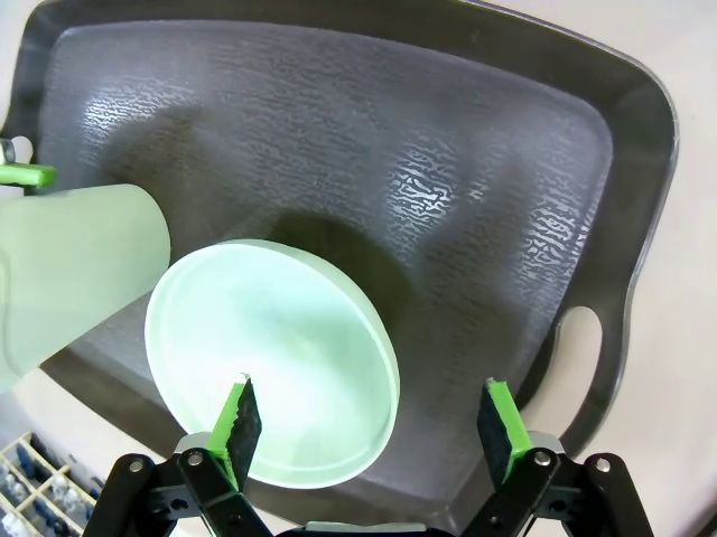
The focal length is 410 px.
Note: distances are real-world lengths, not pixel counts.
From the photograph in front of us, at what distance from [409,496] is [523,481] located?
16.4 centimetres

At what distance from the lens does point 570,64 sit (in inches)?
4.96

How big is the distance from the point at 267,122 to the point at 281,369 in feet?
0.388

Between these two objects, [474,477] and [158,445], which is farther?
[158,445]

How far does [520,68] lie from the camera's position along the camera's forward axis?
0.142 meters

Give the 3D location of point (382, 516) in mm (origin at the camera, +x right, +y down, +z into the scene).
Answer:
(15, 153, 228)

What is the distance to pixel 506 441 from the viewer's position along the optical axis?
103 millimetres

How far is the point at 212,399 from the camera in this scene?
18.2 cm

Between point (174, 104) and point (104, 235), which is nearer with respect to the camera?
point (104, 235)

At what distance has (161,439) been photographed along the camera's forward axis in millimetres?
244

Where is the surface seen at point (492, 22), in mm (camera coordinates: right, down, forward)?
(49, -93, 124)

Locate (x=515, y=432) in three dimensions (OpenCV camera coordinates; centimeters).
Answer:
(4.4, 4.4, 10.4)

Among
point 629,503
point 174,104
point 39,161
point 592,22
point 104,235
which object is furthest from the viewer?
point 39,161

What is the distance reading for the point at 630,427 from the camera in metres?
0.179

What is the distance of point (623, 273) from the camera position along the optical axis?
13.8cm

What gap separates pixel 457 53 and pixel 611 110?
2.69 inches

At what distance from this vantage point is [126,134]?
200mm

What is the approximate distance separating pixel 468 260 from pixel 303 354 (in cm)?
8.8

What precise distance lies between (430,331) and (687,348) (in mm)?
138

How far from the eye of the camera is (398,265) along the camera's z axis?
18.2 cm

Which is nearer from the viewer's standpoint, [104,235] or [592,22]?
[592,22]

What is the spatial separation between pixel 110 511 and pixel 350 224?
0.481 ft

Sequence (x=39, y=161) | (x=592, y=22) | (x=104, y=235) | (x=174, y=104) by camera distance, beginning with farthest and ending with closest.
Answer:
(x=39, y=161) > (x=174, y=104) > (x=104, y=235) > (x=592, y=22)
